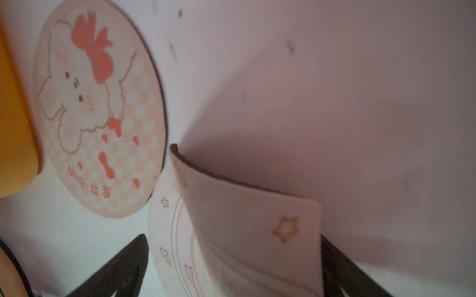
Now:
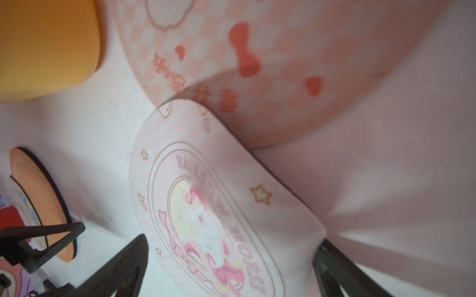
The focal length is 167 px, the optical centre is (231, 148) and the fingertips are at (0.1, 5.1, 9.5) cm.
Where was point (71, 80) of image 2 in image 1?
[20, 184]
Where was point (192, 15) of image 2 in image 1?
[81, 147]
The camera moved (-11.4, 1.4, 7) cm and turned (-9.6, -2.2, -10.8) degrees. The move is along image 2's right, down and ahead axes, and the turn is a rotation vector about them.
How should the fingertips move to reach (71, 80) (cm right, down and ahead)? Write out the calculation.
Match in image 1: (20, 184)
Lens distortion: small, but non-square pixels can throw off triangulation
Depth by eye ≈ 12.5 cm
Right of the camera ≈ -12.0 cm
Down from the camera ≈ -4.8 cm
From the fingertips = (right, down, depth) − fingertips = (-12.0, -4.8, 12.5) − (0.1, 5.1, 9.5) = (-12.1, -9.9, 3.0) cm
Between the fingers? no
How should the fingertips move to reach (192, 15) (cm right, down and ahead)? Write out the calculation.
Match in image 1: (81, 147)
Lens distortion: small
With the camera's turn undone = (81, 147) rotated by (9.6, 2.2, 10.8) degrees = (94, 92)
Parallax in x = 94 − 192 = -98 px
Pixels from centre = 94 − 231 = -137 px
Depth = (focal length × move right − pixels from centre × move ahead) / parallax = (167 × (-11.4) − (-137) × 7) / (-98) = (-1903.8 − (-959)) / (-98) = -944.8 / (-98) = 9.6 cm
Right of the camera ≈ -2.2 cm
Down from the camera ≈ -7.2 cm
From the fingertips = (right, down, depth) − fingertips = (-2.2, -7.2, 9.6) − (0.1, 5.1, 9.5) = (-2.3, -12.3, 0.1) cm
Between the fingers? no
